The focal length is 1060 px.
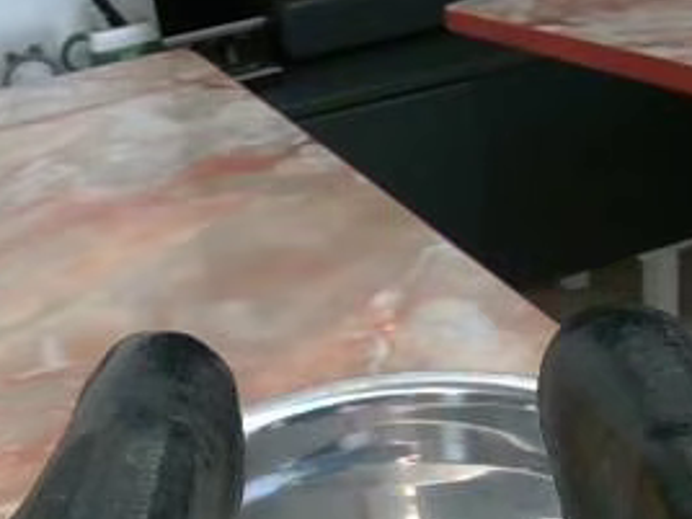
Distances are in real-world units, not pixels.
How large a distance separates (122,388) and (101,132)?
0.65 m

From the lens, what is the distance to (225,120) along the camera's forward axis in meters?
0.70

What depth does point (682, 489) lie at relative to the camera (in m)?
0.07

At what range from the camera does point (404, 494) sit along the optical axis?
0.813ft

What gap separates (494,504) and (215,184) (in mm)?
364

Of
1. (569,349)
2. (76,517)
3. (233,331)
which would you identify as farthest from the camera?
(233,331)

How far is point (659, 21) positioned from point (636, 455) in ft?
2.37

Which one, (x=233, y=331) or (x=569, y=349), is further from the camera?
(x=233, y=331)

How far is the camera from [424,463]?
24.6 cm

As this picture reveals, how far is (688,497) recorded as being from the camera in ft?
0.23

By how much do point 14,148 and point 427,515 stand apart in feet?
1.78

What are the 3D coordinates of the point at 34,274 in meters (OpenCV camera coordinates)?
(-0.149, 0.008, 0.498)

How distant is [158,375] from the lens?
0.292 feet

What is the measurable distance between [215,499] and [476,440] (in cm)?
17.1

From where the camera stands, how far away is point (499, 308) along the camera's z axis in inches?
15.61

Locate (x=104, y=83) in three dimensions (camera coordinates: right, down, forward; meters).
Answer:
(-0.196, -0.141, 0.851)

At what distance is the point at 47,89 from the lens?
2.836ft

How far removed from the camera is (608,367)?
9.0 centimetres

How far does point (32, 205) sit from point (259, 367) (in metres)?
0.27

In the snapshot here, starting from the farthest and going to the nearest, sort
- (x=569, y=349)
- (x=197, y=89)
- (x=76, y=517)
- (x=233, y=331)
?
(x=197, y=89) > (x=233, y=331) > (x=569, y=349) > (x=76, y=517)

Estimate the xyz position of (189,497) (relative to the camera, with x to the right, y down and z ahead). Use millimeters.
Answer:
(-11, 16, 71)

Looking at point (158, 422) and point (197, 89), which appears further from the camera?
point (197, 89)

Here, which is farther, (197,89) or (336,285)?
(197,89)
